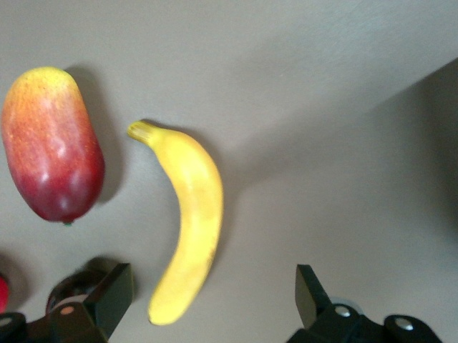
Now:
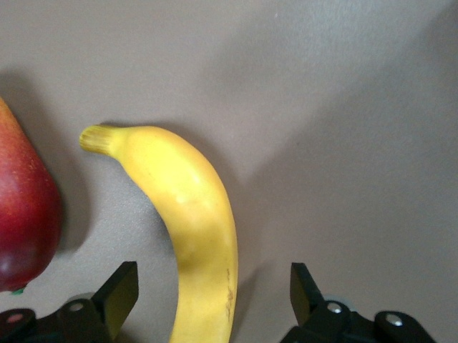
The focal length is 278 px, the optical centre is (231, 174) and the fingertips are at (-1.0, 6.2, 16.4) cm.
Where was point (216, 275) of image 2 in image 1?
[205, 240]
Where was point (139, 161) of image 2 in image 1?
[170, 157]
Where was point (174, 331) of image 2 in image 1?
[169, 269]
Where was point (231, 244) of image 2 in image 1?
[219, 221]
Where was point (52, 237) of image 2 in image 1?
[96, 192]
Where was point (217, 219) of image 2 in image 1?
[213, 204]
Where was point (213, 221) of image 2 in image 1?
[211, 205]
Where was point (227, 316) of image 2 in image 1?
[207, 265]
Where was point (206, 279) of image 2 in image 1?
[198, 241]
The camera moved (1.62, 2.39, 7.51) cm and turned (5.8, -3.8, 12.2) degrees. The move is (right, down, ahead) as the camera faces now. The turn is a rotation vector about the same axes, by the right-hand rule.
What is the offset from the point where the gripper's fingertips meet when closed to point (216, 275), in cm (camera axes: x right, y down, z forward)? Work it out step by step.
In image 1: (205, 240)
Lens distortion: small
With the camera's turn undone = (205, 240) rotated by (-5.8, 3.8, -12.2) degrees = (241, 272)
Disparity in x = 241 − 216 = 25 px
Pixels from centre = 241 − 231 = 10 px
Depth = (focal length × move right − pixels from centre × move ahead) / disparity = (278 × 1.62 − 10 × 7.51) / 25 = (450.36 − 75.1) / 25 = 375.26 / 25 = 15.0 cm
Right of the camera = (x − centre x) × depth / focal length = (216 − 231) × 15.0 / 278 = -0.8 cm
Down from the camera = (y − centre y) × depth / focal length = (275 − 174) × 15.0 / 278 = 5.4 cm
From the fingertips = (right, down, depth) − fingertips = (-0.8, 5.4, 15.0) − (-1.0, 6.2, 16.4) = (0.2, -0.8, -1.4) cm
Would the fingertips close on that exact spot? yes
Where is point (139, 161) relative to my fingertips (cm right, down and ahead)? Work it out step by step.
In image 1: (170, 157)
Lens distortion: small
With the camera's turn undone = (170, 157) rotated by (-5.8, 3.8, -12.2) degrees = (190, 196)
Disparity in x = 190 − 139 = 51 px
Pixels from centre = 190 − 231 = -41 px
Depth = (focal length × move right − pixels from centre × move ahead) / disparity = (278 × 1.62 − (-41) × 7.51) / 51 = (450.36 − (-307.91)) / 51 = 758.27 / 51 = 14.9 cm
Right of the camera = (x − centre x) × depth / focal length = (139 − 231) × 14.9 / 278 = -4.9 cm
Down from the camera = (y − centre y) × depth / focal length = (161 − 174) × 14.9 / 278 = -0.7 cm
From the fingertips = (right, down, depth) − fingertips = (-4.9, -0.7, 14.9) − (-1.0, 6.2, 16.4) = (-3.9, -6.9, -1.5) cm
Would the fingertips close on that exact spot? no
